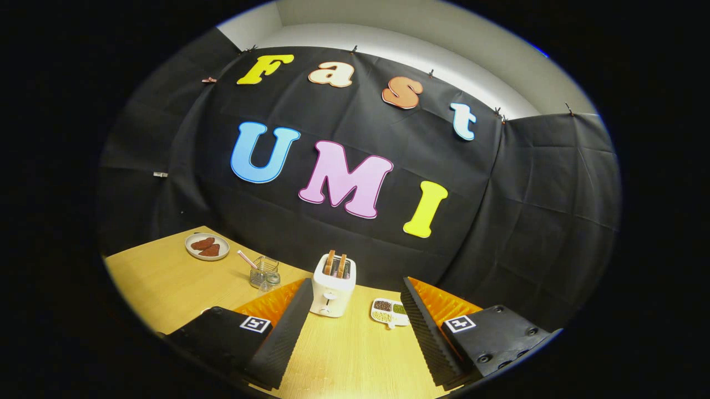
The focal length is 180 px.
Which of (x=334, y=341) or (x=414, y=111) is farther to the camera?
(x=414, y=111)

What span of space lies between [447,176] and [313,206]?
0.648 m

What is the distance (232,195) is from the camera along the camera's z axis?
72.5 cm

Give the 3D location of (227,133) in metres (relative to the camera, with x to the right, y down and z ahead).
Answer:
(-0.683, -0.435, 0.676)

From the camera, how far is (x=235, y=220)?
0.743 meters

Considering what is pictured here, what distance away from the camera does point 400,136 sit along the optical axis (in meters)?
0.759

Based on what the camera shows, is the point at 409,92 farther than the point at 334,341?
Yes

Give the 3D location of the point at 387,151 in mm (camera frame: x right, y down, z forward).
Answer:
(122, -282, 762)

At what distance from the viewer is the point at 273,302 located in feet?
0.317

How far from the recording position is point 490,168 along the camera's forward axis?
0.818 m

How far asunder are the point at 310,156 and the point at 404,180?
42.7 cm

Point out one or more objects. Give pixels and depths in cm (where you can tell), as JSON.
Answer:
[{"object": "small tray", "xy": [390, 312], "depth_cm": 54.6}, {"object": "table", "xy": [166, 283]}, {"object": "toaster", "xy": [332, 291], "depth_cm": 43.4}, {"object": "jar", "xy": [270, 282], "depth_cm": 49.7}]

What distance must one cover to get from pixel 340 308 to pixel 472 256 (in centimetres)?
76.7

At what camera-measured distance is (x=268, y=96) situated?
2.209ft

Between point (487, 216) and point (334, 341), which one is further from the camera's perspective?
point (487, 216)

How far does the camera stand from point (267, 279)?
0.496 m

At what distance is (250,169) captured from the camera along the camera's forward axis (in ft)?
2.354

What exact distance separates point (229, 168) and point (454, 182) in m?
1.108
